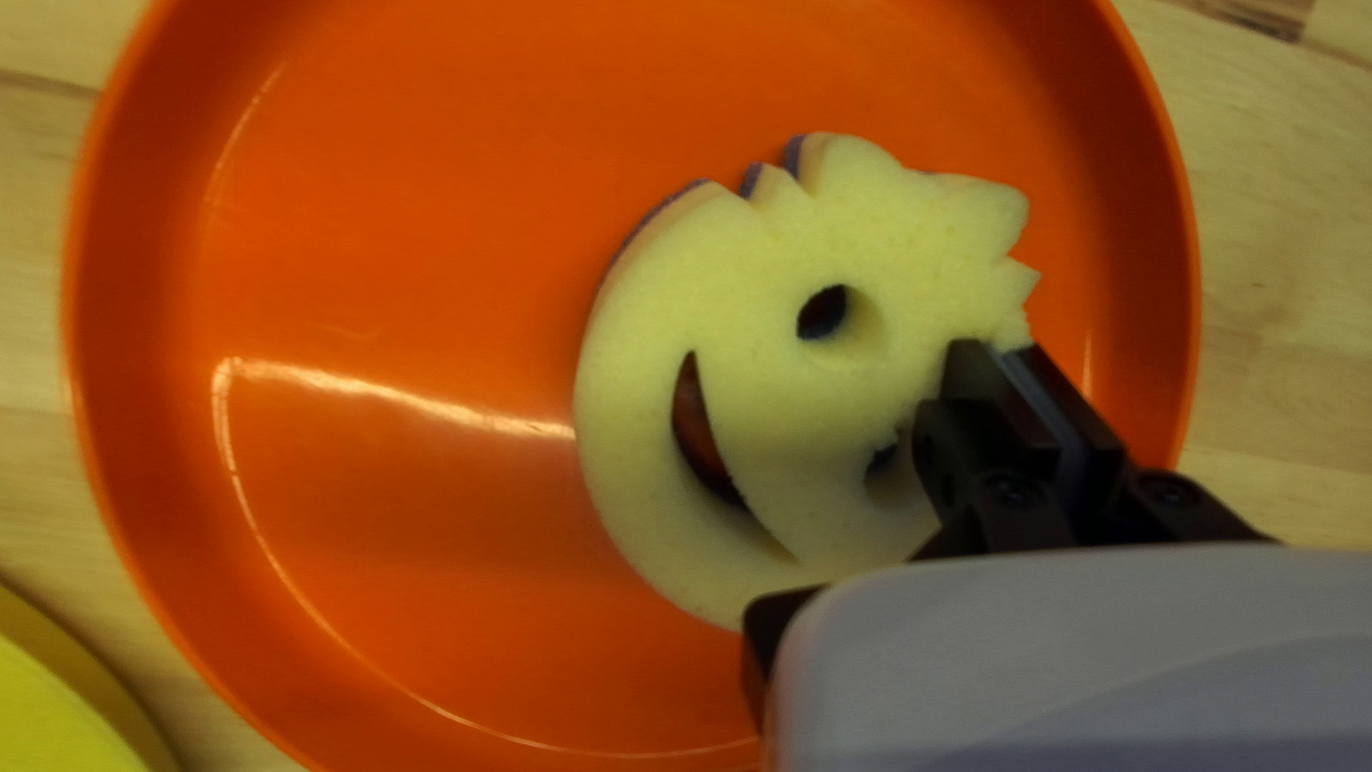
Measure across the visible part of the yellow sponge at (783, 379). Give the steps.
Real size ≈ 10.2 cm
Edges: (664, 595), (901, 165)
Size in the image = √((901 − 664)² + (595 − 165)²) = 491 px
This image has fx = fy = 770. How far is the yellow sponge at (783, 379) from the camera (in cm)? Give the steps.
Distance = focal length × real size / size in the image = 770 × 10.2 / 491 = 16.0 cm
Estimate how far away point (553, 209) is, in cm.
17.3
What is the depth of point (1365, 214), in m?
0.206
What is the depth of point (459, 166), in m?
0.167
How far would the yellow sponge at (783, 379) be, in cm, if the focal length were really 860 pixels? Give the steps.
Distance = focal length × real size / size in the image = 860 × 10.2 / 491 = 17.9 cm
